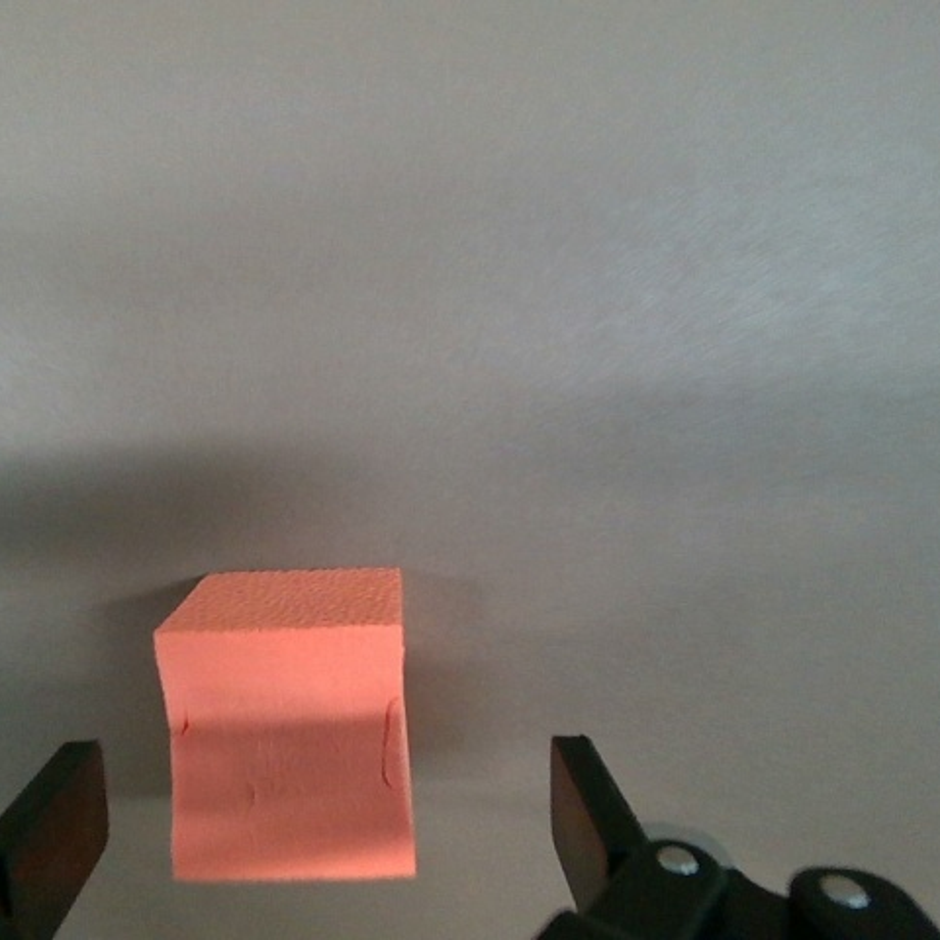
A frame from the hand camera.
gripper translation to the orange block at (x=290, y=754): left: 0.010m, down: 0.010m, forward: 0.017m
